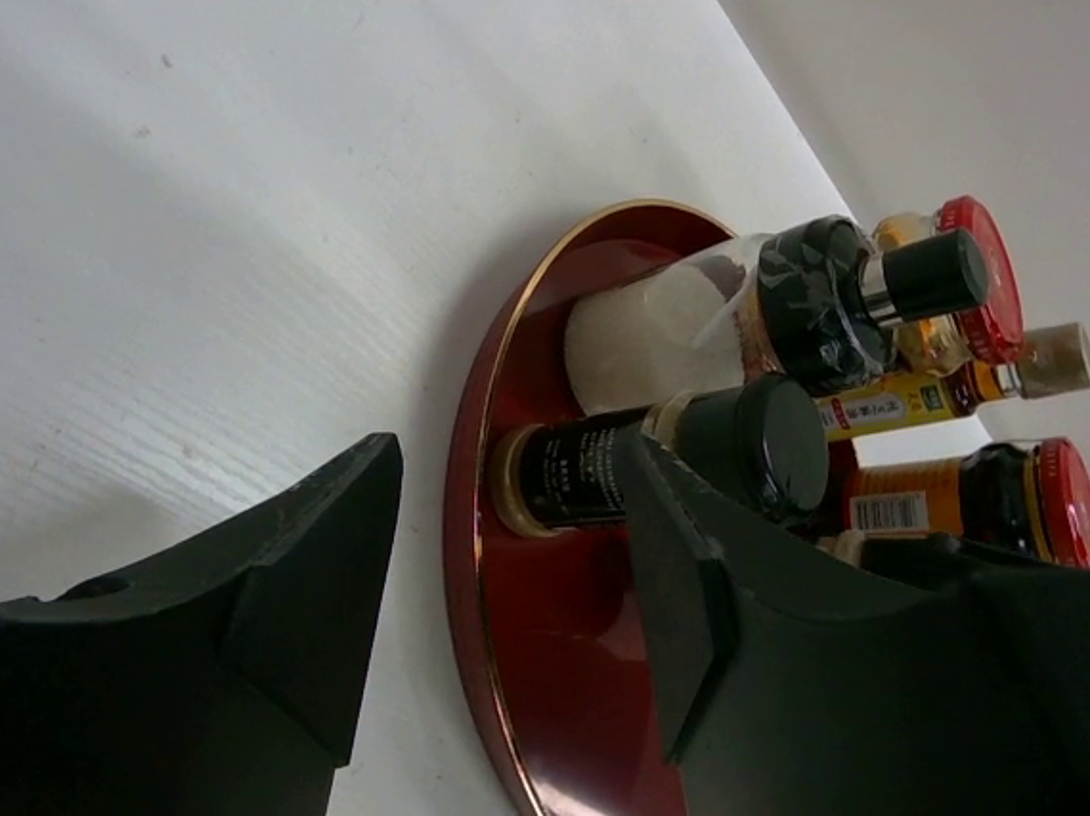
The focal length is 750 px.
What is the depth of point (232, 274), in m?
0.209
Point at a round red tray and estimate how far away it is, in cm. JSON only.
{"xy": [544, 616], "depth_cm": 26.2}
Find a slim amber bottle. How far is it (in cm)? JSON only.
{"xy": [1054, 365], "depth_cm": 29.6}
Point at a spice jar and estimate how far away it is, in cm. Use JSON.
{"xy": [804, 300], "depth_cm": 22.8}
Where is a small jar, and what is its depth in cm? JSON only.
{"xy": [1020, 495], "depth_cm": 30.5}
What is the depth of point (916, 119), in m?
0.544
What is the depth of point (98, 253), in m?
0.185
